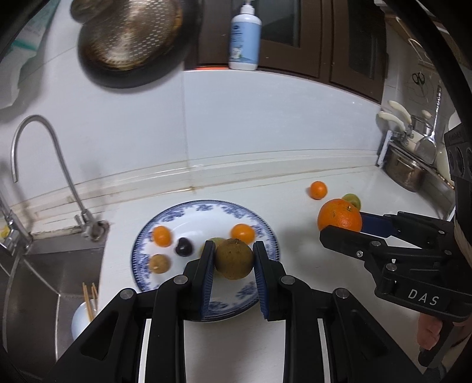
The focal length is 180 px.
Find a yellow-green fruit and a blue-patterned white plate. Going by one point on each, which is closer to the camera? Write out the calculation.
Yellow-green fruit: pixel (233, 257), depth ≈ 10.5 cm
Blue-patterned white plate: pixel (199, 221), depth ≈ 30.6 cm
Compare the depths: 10.5 < 30.6
Closer to the camera: yellow-green fruit
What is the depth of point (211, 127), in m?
0.34
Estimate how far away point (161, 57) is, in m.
0.20
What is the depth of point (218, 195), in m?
0.38
